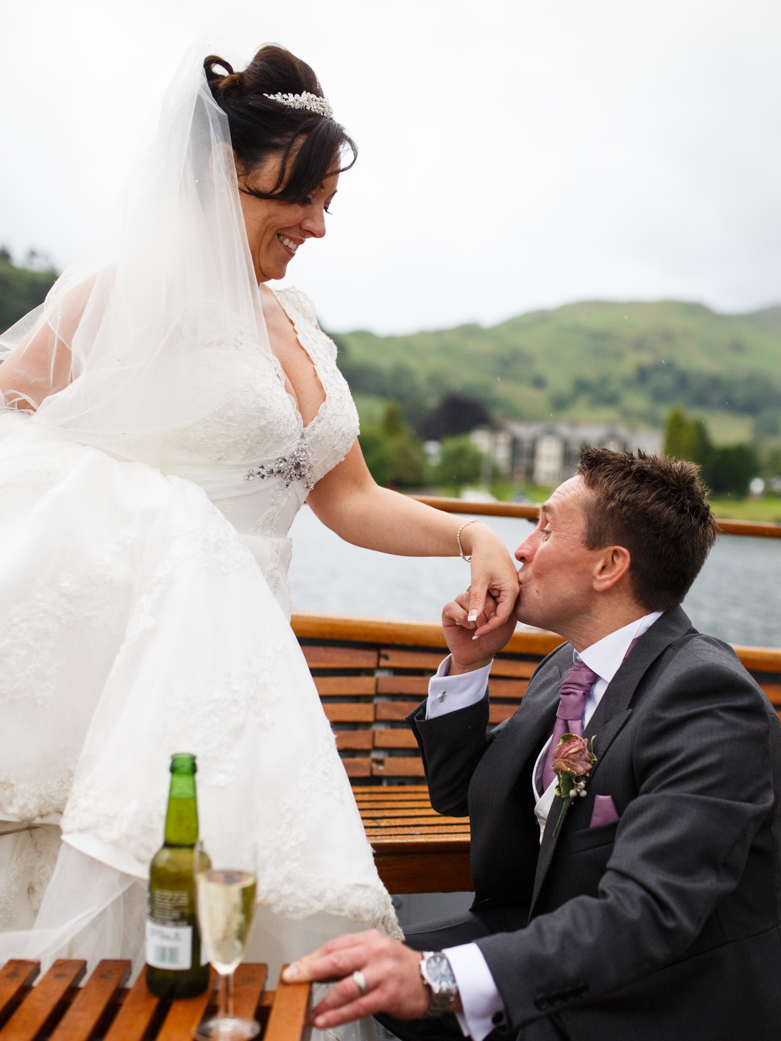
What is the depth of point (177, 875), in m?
1.122
